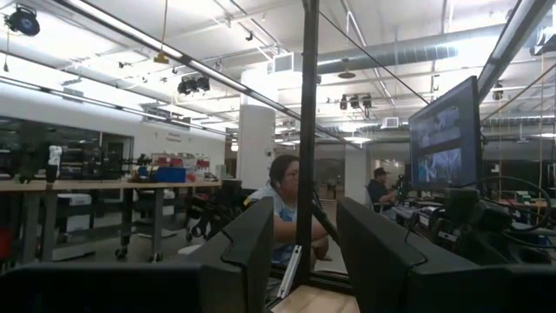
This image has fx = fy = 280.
What's the depth to the surface at (166, 15)?
(A) 3.40 m (B) 1.73 m
(A) 3.40 m

which is nearer, the surface at (182, 43) or the surface at (486, 254)
(A) the surface at (182, 43) (B) the surface at (486, 254)
(B) the surface at (486, 254)

Report the depth value at the surface at (340, 138).
(A) 7.55 m (B) 5.22 m
(B) 5.22 m

How much more distant from the viewpoint is the surface at (338, 96) than the surface at (41, 27)?
(A) 0.48 m (B) 0.82 m (C) 2.46 m (D) 1.42 m
(D) 1.42 m

